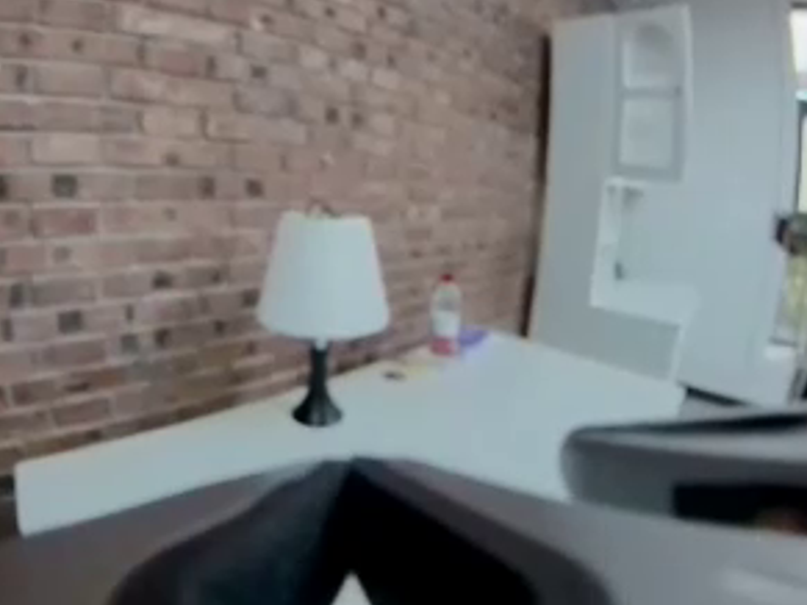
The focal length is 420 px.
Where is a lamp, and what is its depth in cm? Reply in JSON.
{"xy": [323, 295], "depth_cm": 59.7}
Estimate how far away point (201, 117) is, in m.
0.745
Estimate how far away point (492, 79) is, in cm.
136.9
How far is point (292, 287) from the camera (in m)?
0.607
